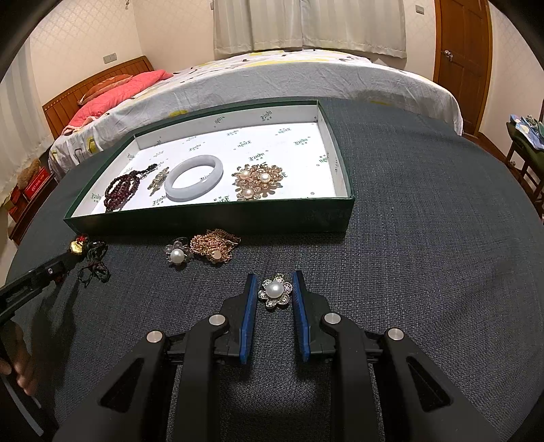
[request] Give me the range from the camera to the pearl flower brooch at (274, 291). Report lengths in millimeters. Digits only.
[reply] 118
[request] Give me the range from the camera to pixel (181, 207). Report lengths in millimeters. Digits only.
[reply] 134
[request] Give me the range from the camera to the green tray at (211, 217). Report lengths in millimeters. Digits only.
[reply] 141
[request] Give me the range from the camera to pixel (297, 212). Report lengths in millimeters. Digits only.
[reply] 132
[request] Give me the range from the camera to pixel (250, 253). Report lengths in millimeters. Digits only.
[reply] 147
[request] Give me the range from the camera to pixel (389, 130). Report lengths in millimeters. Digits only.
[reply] 254
